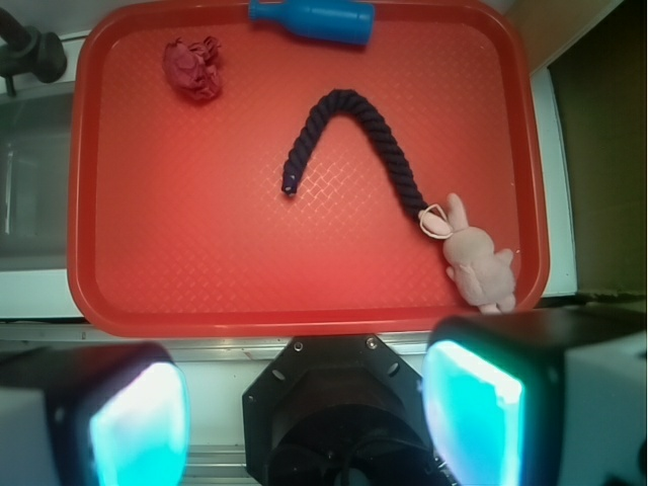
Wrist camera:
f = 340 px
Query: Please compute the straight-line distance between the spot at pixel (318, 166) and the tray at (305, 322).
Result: 144 millimetres.
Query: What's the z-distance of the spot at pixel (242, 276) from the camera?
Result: 310 millimetres.
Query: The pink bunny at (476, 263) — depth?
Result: 286 millimetres.
